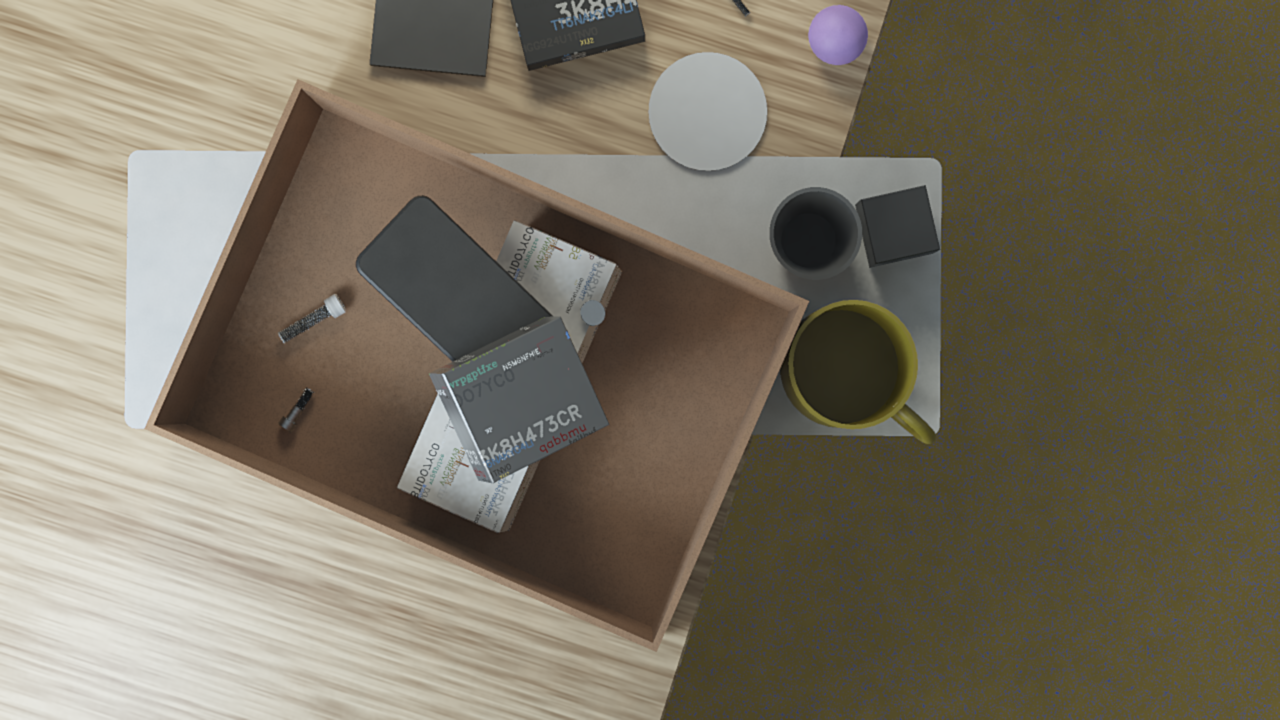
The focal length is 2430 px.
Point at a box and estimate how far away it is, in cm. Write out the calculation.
Position in the image: (519, 399)
Edge pixels: (455, 430), (583, 368)
Size in pixels = sqrt((583 - 455)**2 + (430 - 368)**2) = 142 px
Actual size ~ 9.6 cm
Distance = focal length * actual size / size in pixels = 2430 * 9.6 / 142 = 164.3 cm
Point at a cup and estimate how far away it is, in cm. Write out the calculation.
Position in the image: (815, 233)
Edge pixels: (769, 233), (861, 233)
Size in pixels = 861 - 769 = 92 px
Actual size ~ 6.7 cm
Distance = focal length * actual size / size in pixels = 2430 * 6.7 / 92 = 177.0 cm
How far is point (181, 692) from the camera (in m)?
1.768
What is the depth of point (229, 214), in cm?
177.4
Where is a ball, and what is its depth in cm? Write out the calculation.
Position in the image: (838, 35)
Edge pixels: (809, 35), (867, 35)
Size in pixels = 867 - 809 = 58 px
Actual size ~ 4.1 cm
Distance = focal length * actual size / size in pixels = 2430 * 4.1 / 58 = 171.8 cm
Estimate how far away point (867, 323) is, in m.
1.769
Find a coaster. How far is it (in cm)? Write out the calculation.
Position in the image: (707, 111)
Edge pixels: (708, 52), (708, 170)
Size in pixels = 170 - 52 = 118 px
Actual size ~ 8.6 cm
Distance = focal length * actual size / size in pixels = 2430 * 8.6 / 118 = 177.1 cm
